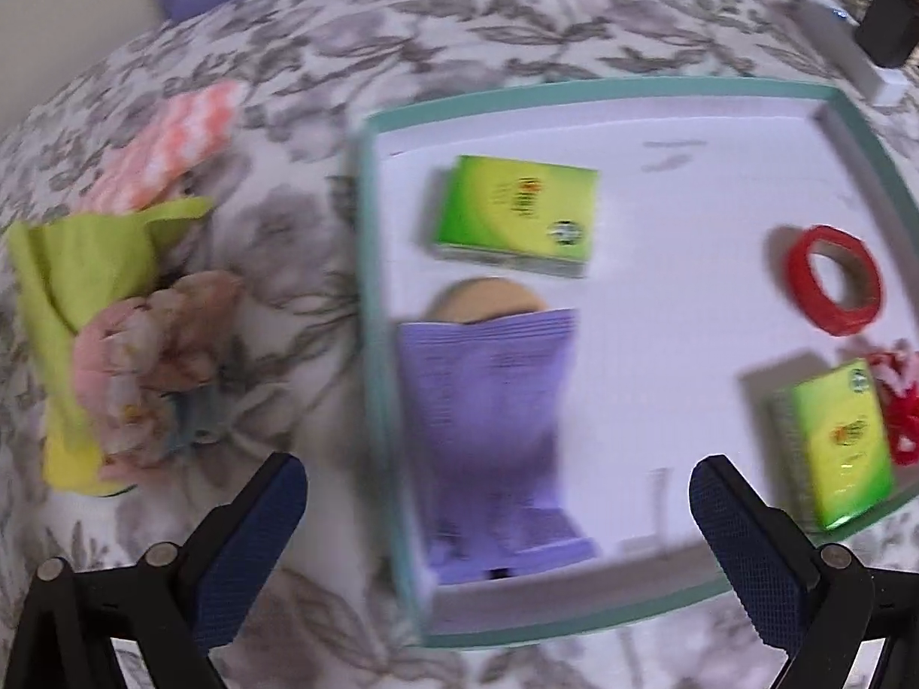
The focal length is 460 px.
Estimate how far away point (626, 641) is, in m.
0.14
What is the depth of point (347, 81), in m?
0.26
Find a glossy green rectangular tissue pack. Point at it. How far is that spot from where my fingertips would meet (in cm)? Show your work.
Where the fingertips would meet: pixel (497, 448), depth ≈ 12.9 cm
Glossy green rectangular tissue pack: pixel (516, 217), depth ≈ 18.1 cm
Ahead = object depth - fingertip depth = 18.1 - 12.9 = 5.2 cm
Right of the fingertips ≈ 0.8 cm
Down from the fingertips ≈ -7.8 cm
Straight-line distance = √(ahead² + right² + down²) = √(5.2² + 0.8² + (-7.8)²) = 9.4 cm
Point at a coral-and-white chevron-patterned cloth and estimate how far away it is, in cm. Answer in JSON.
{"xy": [184, 145], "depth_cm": 15.2}
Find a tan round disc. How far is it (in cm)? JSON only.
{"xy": [486, 295], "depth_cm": 17.8}
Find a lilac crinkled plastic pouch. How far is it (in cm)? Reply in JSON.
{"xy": [493, 431], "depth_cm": 14.1}
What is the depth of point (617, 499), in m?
0.16
